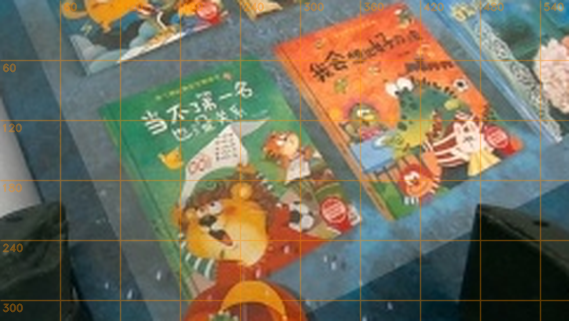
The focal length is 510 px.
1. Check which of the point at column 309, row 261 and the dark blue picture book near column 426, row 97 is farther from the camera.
the dark blue picture book near column 426, row 97
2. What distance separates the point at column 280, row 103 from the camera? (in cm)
12.4 centimeters
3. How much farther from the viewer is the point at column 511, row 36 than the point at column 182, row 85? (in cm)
2.4 centimeters
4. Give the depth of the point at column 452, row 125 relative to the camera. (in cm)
11.6 centimeters
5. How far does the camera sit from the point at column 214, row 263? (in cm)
10.2 centimeters
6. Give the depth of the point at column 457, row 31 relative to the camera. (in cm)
14.4 centimeters
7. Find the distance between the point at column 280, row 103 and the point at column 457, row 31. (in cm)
5.4 centimeters
